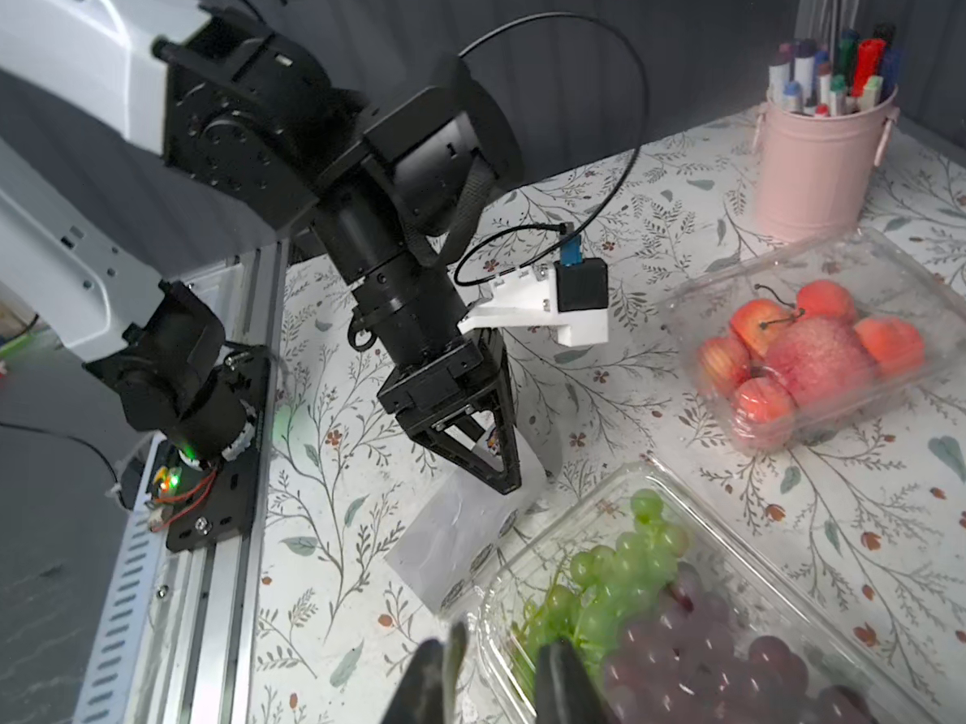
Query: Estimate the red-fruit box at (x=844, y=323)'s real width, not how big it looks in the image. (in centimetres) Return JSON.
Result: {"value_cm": 20.9}
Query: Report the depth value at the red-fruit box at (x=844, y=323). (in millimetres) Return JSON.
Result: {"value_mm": 400}
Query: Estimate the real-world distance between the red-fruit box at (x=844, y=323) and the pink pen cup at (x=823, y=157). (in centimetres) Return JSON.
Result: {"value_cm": 14.4}
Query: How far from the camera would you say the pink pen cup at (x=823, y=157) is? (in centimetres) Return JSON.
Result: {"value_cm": 45.5}
